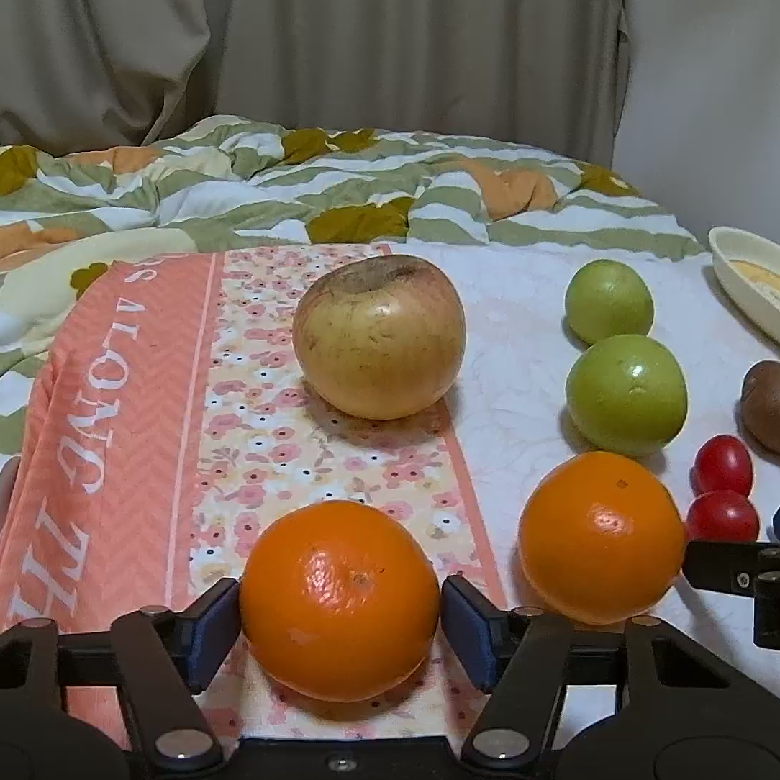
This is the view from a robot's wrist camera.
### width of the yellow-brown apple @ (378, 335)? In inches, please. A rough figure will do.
3 inches

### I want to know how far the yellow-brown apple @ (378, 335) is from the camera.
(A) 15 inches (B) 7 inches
B

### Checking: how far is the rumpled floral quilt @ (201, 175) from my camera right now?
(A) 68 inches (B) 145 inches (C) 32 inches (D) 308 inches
C

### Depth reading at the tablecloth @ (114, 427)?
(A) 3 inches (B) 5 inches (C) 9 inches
C

